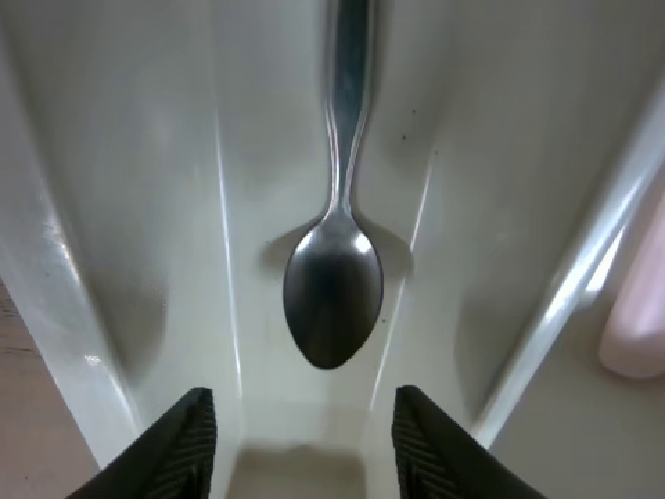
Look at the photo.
Question: What's the camera's distance to the spoon?
Answer: about 4.7 in

Question: the move, not forward, that aims the claw at the spoon?
Answer: 0.3 in right, 0.4 in up

